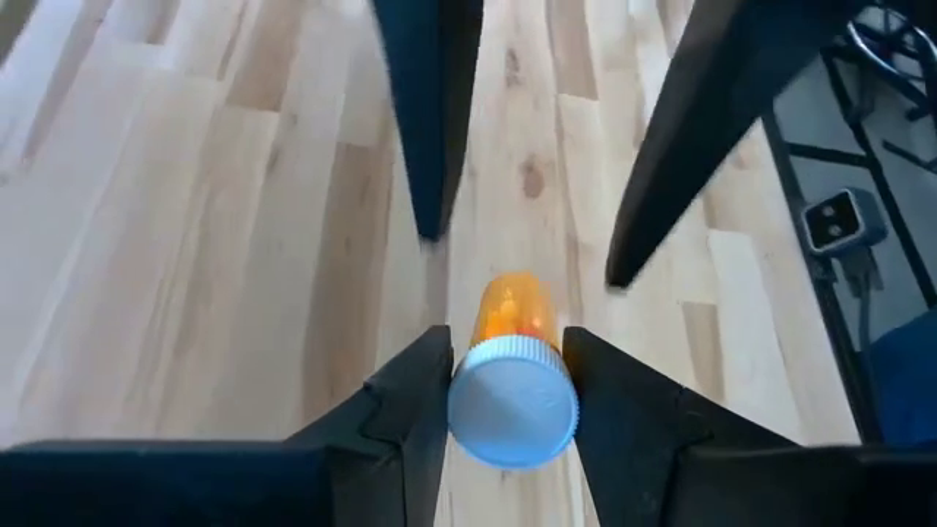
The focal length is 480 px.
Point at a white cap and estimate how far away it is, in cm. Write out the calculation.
Pixel: (513, 393)
Opposite edges: (513, 335), (513, 467)
Apparent size = 467 - 335 = 132 px
Actual size ≈ 2.5 cm
Depth = focal length × actual size / apparent size = 480 × 2.5 / 132 = 9.1 cm
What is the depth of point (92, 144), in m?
0.310
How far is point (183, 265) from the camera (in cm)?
29.1
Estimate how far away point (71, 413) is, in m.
0.247
